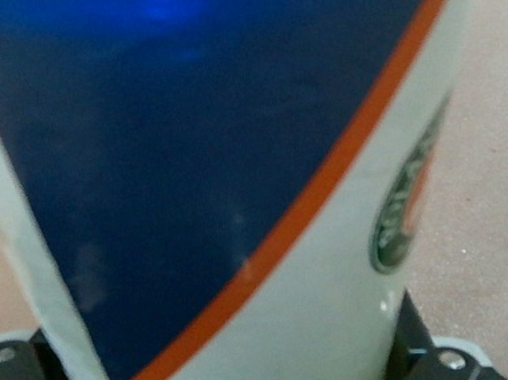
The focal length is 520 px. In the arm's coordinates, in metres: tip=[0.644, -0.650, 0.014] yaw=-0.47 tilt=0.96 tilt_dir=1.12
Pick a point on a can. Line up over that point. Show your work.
Can: at (220, 129)
Spot straight below the gripper: (247, 337)
Offset right in the image ≈ 0.005 m (as if seen from straight overhead; perspective puts the point's pixel left of the landing spot)
Offset up in the image ≈ -0.020 m (as if seen from straight overhead; perspective puts the point's pixel above the landing spot)
Image right, in the arm's axes = (cos(yaw), sin(yaw)) = (cos(-0.47), sin(-0.47)) = (0.892, -0.453)
Image up, in the arm's axes = (-sin(yaw), cos(yaw)) = (0.453, 0.892)
Move = offset right × image right + offset up × image up = 0.005 × (0.892, -0.453) + (-0.020) × (0.453, 0.892) = (-0.005, -0.020) m
New position = tip + move = (0.644, -0.650) + (-0.005, -0.020) = (0.639, -0.670) m
Distance to move = √((-0.005)² + (-0.020)²) = 0.021 m
Already lined up (within 0.02 m)? 0.021 ≥ 0.02, so no
